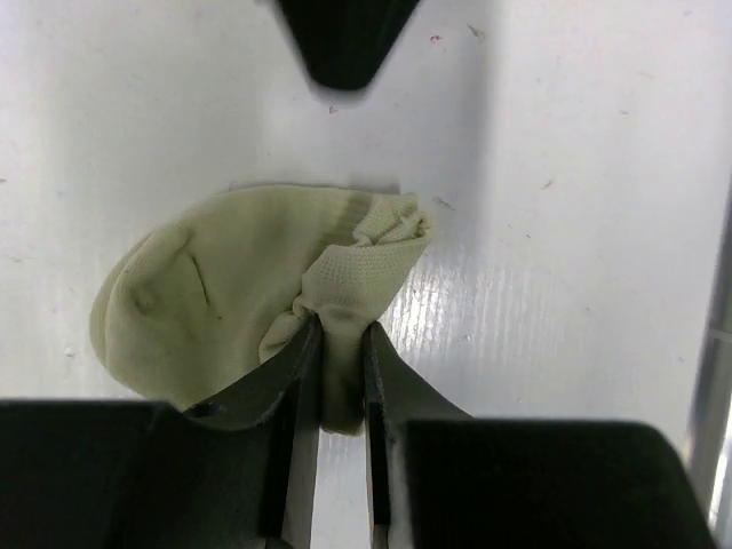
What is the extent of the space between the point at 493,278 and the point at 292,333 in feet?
0.248

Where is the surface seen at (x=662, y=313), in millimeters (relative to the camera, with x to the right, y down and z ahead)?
(117, 14, 174)

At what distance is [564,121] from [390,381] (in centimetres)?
12.2

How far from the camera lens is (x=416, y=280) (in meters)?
0.160

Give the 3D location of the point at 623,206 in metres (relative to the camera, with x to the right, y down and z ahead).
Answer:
(0.097, -0.027, 0.166)

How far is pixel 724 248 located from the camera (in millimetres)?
174

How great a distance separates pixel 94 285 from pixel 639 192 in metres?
0.196

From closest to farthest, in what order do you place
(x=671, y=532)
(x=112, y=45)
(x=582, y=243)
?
1. (x=671, y=532)
2. (x=112, y=45)
3. (x=582, y=243)

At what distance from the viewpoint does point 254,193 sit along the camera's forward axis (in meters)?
0.139

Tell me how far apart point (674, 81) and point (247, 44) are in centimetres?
15.2

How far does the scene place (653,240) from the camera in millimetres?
169

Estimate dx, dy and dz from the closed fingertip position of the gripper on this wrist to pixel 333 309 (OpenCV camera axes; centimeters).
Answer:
(-0.3, -0.8, -1.5)

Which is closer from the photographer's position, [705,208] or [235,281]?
[235,281]

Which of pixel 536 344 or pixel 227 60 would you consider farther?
pixel 536 344

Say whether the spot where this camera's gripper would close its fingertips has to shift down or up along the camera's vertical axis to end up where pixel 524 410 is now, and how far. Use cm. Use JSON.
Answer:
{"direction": "down", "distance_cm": 3.4}

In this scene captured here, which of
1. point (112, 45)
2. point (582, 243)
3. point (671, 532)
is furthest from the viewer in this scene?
point (582, 243)

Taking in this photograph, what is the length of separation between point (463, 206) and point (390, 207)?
0.110ft

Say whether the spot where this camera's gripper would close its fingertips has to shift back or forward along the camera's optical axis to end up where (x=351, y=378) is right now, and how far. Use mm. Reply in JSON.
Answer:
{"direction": "back", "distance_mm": 20}

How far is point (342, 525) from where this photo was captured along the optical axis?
17.0 cm

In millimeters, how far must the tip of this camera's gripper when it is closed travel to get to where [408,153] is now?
64

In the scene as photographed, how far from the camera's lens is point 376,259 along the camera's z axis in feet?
0.430

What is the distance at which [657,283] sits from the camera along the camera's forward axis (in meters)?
0.172

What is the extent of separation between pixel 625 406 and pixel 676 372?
0.025m

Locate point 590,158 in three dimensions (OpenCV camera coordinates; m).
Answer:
(0.082, -0.043, 0.162)

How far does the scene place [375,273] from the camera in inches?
5.19

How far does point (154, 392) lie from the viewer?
0.134 meters
